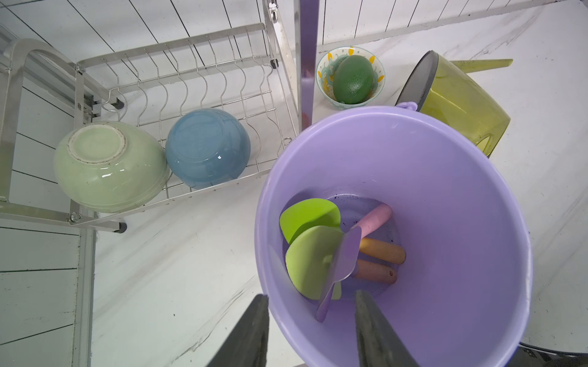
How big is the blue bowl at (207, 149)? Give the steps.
Physical size ≈ 9.7 cm
Edges: (195, 110), (218, 183)
Size in pixels = √((218 - 195)² + (183 - 110)²) = 77 px
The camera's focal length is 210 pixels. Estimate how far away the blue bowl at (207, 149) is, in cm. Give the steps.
Distance = focal length · physical size / size in pixels = 210 · 9.7 / 77 = 26.5 cm
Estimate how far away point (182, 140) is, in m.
0.263
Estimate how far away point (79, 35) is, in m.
0.330
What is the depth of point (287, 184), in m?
0.194
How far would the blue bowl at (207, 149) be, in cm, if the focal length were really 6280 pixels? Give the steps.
Distance = focal length · physical size / size in pixels = 6280 · 9.7 / 77 = 791.1 cm
